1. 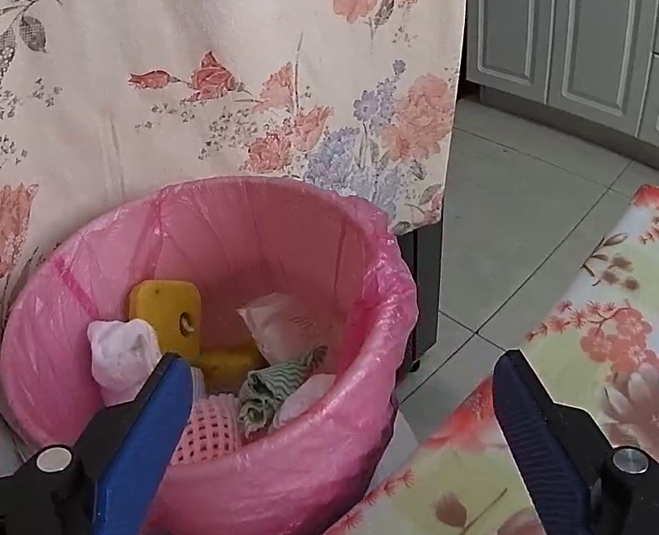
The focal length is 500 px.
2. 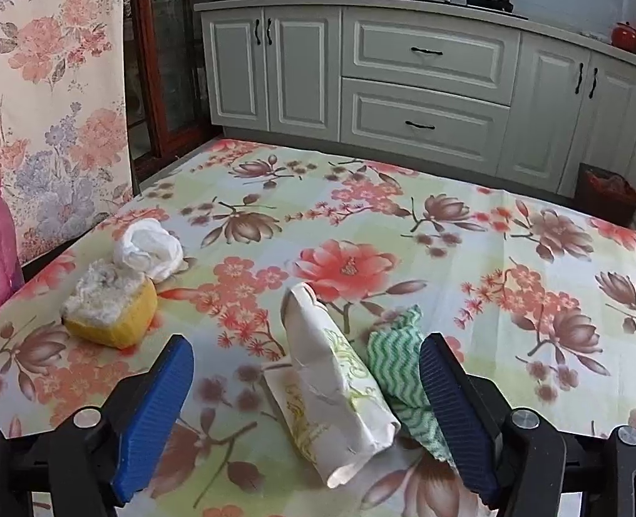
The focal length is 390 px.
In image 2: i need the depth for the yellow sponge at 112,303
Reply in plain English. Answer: About 23.1cm from the camera.
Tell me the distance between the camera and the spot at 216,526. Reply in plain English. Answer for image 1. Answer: It's 21.0cm away.
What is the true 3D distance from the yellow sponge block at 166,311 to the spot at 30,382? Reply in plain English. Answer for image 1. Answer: Estimated: 13.1cm.
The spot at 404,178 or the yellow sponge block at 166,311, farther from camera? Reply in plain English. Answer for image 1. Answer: The spot at 404,178.
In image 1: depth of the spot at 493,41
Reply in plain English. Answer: Estimated at 169.7cm.
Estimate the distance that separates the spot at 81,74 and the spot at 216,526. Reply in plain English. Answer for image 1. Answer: It's about 32.6cm.
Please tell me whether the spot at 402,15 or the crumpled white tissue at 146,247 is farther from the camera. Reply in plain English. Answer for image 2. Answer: the spot at 402,15
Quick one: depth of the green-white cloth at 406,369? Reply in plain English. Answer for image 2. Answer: 19.4cm, roughly.
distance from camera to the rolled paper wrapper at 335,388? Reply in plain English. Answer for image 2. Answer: Estimated at 16.5cm.
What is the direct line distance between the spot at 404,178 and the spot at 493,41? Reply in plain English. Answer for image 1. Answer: About 140.2cm apart.
